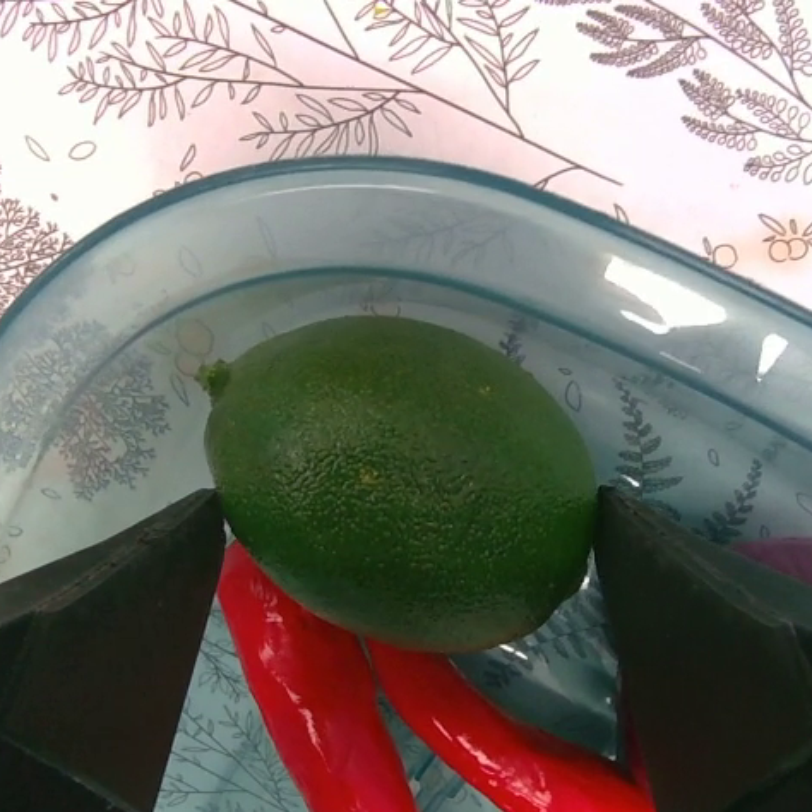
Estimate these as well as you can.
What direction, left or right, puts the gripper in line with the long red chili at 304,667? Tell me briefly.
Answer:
From the hand's current position, the long red chili at 304,667 is to the left.
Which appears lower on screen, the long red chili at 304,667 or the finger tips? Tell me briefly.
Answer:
In the image, the long red chili at 304,667 appears lower than the finger tips.
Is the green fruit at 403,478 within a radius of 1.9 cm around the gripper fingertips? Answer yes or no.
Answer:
No.
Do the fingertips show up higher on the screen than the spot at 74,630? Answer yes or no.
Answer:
Yes.
